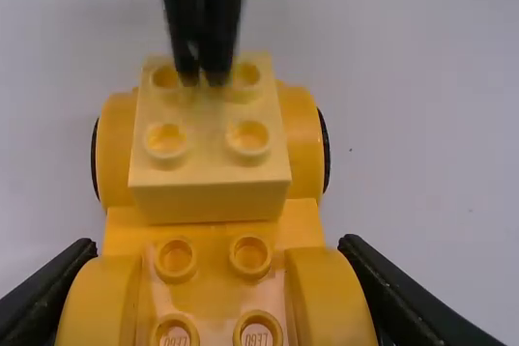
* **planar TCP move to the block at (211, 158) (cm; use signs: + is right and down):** [0, -3]
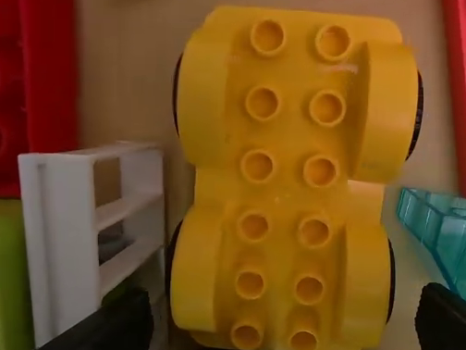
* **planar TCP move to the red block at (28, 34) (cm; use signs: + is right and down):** [-7, -6]
